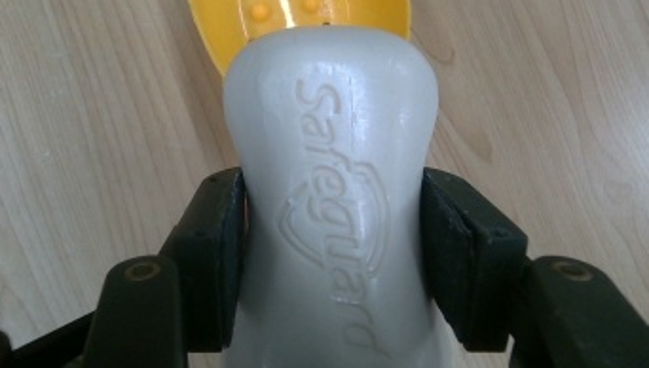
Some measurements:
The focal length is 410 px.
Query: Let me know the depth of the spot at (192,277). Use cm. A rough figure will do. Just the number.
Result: 7
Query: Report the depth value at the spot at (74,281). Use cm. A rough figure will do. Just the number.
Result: 17
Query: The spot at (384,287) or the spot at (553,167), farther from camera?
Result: spot at (553,167)
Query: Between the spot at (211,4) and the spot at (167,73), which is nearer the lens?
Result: spot at (211,4)
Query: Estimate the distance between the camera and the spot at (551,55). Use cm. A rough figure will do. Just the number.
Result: 21
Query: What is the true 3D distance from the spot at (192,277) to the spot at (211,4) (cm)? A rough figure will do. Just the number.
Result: 12
